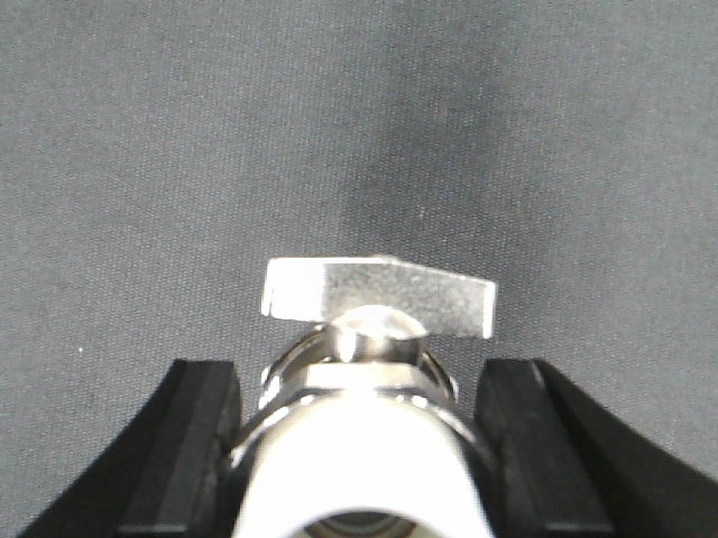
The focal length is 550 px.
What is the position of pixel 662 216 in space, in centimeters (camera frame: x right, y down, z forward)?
(13.8, -1.6, 25.5)

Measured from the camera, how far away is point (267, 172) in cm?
26.9

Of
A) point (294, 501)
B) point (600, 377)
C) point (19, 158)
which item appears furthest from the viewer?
point (19, 158)

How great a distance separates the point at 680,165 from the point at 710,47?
0.190ft

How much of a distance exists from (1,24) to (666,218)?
33.5cm

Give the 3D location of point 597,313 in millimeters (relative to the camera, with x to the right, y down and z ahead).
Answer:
(108, 28, 252)

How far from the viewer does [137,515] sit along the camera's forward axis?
7.3cm

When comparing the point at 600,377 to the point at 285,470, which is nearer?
the point at 285,470

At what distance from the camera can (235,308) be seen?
0.27 m

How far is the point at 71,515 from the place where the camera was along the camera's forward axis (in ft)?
0.24

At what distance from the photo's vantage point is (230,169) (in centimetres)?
27.0

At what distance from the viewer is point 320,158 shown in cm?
26.8

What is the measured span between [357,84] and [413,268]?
180mm

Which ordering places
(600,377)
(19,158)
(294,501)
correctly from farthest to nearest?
(19,158) > (600,377) > (294,501)

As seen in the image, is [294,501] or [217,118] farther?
[217,118]

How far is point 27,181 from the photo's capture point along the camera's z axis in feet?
0.91

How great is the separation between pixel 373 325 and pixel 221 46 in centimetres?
21.4

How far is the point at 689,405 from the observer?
0.25 m

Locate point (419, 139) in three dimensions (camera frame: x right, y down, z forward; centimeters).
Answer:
(2.9, -5.3, 26.4)

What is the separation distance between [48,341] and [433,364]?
23.3 centimetres

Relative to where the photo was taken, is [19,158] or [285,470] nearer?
[285,470]

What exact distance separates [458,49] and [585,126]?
0.228ft

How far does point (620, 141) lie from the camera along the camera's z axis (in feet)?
0.84
